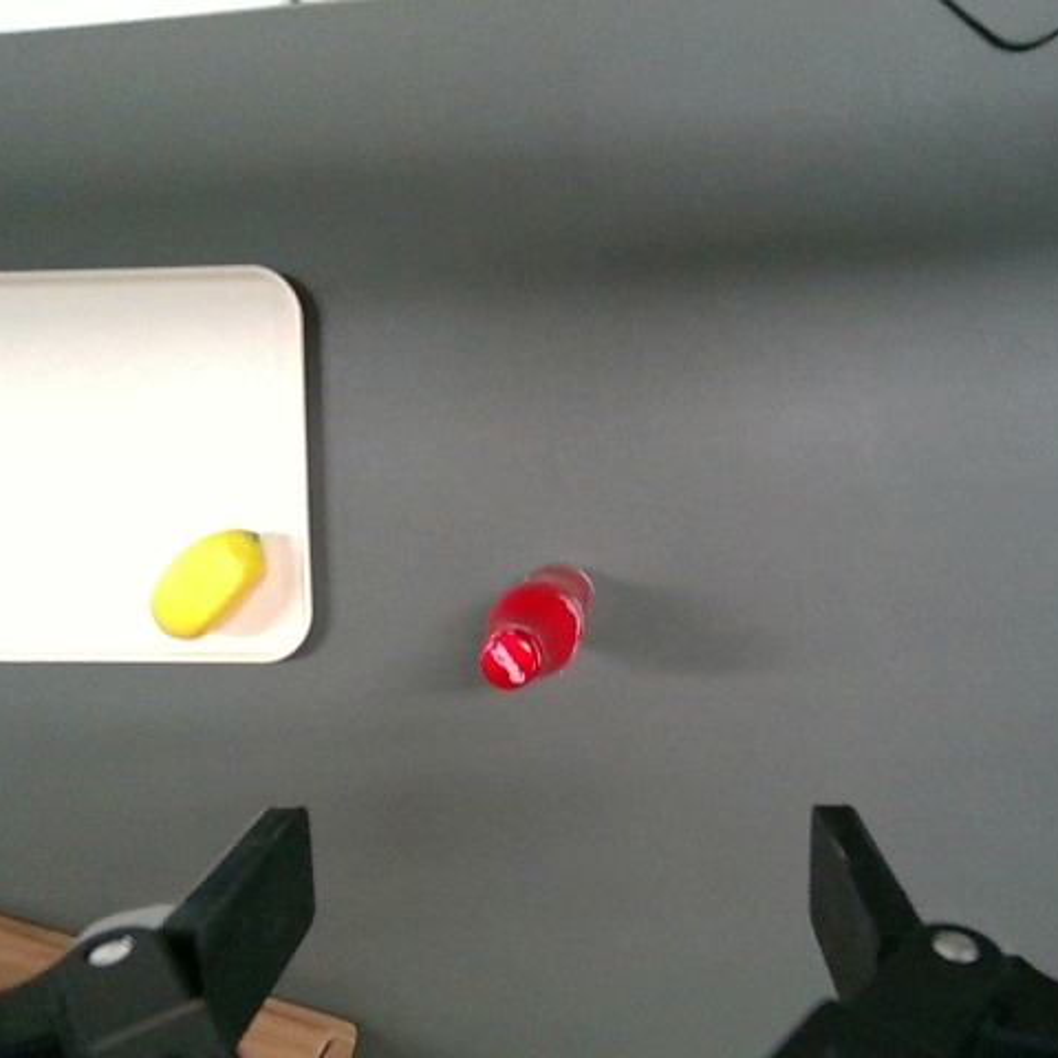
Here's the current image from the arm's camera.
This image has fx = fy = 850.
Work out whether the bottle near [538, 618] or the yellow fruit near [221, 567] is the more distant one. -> the yellow fruit
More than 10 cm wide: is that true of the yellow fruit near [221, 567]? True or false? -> false
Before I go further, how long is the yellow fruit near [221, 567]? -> 8.2 cm
